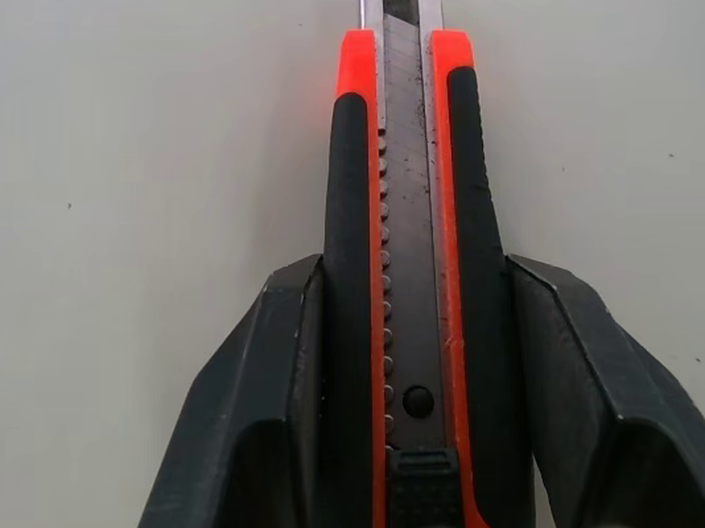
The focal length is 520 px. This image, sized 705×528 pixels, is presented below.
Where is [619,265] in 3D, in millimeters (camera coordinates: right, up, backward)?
(48, 0, -91)

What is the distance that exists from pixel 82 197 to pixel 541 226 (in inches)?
3.53

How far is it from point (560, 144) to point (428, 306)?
0.043 metres

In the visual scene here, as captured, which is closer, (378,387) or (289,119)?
(378,387)

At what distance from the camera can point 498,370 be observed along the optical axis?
0.262 ft

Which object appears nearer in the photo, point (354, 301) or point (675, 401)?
point (675, 401)

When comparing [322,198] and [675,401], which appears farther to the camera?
[322,198]

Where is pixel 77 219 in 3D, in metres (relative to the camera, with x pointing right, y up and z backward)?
(-0.055, 0.009, -0.105)

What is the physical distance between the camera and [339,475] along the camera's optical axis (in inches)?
3.02

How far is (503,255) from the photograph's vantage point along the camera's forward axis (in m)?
0.088

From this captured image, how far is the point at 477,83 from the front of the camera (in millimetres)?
101

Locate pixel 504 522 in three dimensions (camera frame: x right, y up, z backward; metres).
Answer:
(0.022, -0.037, -0.074)

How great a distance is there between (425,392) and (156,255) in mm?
56

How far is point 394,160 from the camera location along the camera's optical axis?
10.3 centimetres

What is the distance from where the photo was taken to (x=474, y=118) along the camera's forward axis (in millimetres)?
97

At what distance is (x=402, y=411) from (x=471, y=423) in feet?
0.038

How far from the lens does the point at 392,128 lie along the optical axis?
10.5cm

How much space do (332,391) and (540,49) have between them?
84mm

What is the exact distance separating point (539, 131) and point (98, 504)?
0.103 m

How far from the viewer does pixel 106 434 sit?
0.091m

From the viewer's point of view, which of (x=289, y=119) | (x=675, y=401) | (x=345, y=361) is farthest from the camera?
(x=289, y=119)

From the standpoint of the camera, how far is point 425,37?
0.110 m

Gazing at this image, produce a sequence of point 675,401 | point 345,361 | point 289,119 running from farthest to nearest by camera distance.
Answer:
point 289,119 → point 345,361 → point 675,401
